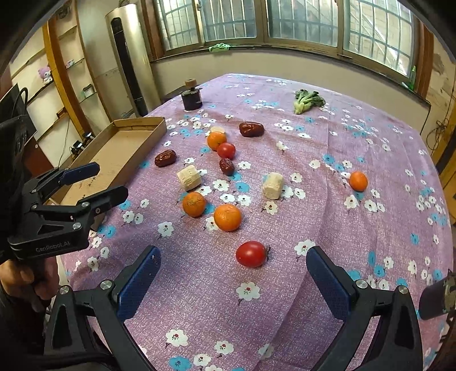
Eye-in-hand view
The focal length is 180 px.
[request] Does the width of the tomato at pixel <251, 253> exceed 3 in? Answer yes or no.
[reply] no
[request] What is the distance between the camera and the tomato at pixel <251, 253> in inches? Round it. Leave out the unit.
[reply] 7
